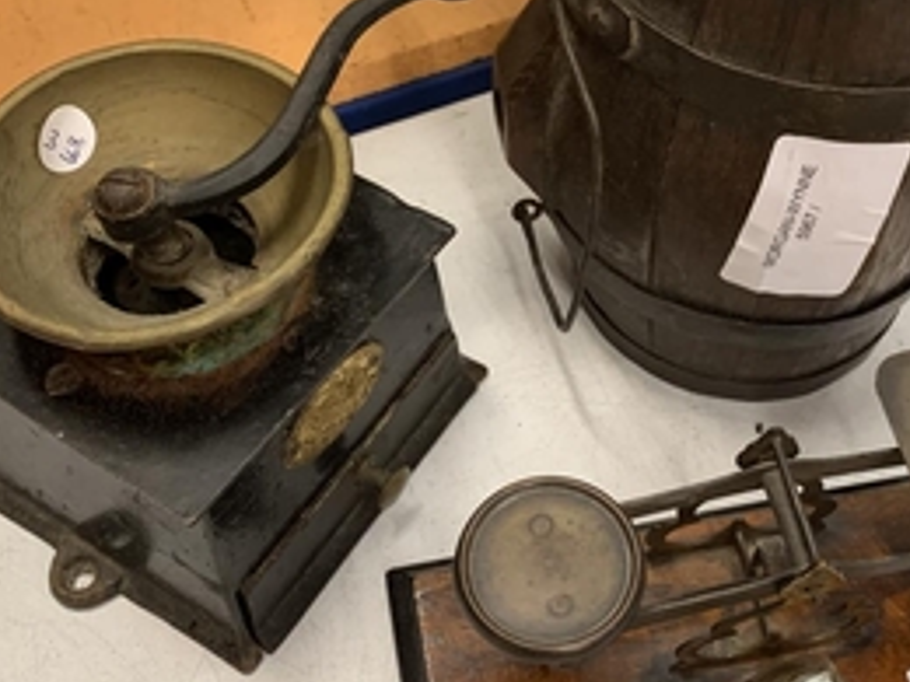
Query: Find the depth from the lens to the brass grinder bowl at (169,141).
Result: About 69.3 centimetres
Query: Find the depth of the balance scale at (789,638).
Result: About 67.7 centimetres
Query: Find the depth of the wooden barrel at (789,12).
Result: About 61.4 centimetres
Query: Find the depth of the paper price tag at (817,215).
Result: About 65.6 centimetres
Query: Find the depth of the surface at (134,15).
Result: About 88.6 centimetres
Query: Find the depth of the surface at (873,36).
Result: About 61.7 centimetres
